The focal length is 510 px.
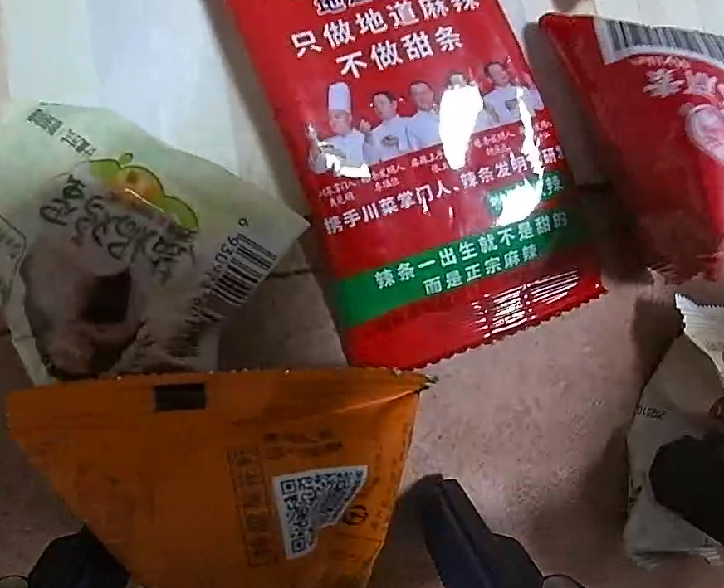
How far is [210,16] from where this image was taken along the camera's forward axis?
85 mm

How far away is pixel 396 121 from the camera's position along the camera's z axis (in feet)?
0.287

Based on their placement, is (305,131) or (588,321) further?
(588,321)

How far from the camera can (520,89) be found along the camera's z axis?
9.3 centimetres

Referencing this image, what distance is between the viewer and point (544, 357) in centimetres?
10.6

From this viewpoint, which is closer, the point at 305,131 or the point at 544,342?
the point at 305,131

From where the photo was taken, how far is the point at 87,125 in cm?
8.0

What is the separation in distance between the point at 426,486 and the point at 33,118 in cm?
10.7

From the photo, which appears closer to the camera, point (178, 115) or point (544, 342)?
point (178, 115)

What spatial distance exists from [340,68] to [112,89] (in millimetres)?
42

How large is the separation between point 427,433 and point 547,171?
0.058 m

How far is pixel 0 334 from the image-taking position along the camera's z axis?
80 mm

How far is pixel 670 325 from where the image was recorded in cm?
11.6

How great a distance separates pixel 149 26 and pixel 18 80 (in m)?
0.027

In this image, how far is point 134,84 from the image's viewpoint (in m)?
0.082

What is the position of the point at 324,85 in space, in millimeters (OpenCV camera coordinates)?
(-6, -37, 85)

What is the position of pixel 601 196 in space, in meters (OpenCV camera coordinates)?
(0.056, -0.024, 0.109)

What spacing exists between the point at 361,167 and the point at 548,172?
3.8cm

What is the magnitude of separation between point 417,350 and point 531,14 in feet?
0.255

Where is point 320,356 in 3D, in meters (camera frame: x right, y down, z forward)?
(-0.008, 0.012, 0.094)

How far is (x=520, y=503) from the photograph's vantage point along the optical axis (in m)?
0.107
